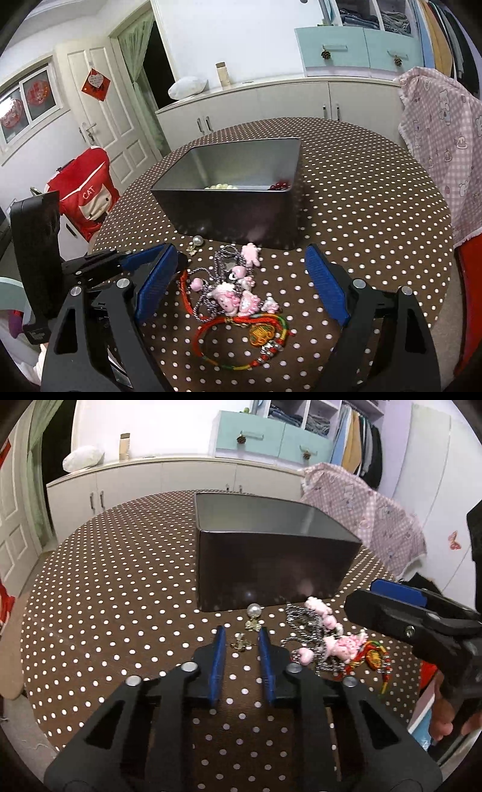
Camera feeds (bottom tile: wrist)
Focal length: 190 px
From the viewpoint of this photo, the spot at pixel (255, 700) is 3.8 inches away.
From the viewpoint of this photo, the small gold earring at (241, 642) is 4.9 inches away.
From the viewpoint of this photo, the spot at pixel (252, 540) is 4.3 inches away.
From the viewpoint of this photo, the dark metal box at (271, 569) is 5.1 inches away.
From the viewpoint of this photo, the spot at pixel (294, 479) is 35.5 inches away.
From the viewpoint of this photo, the spot at pixel (127, 456) is 32.1 inches away.
The depth of the pearl earring at (254, 611) is 5.5 inches.
The distance from the camera to the spot at pixel (160, 675) is 3.8 inches.
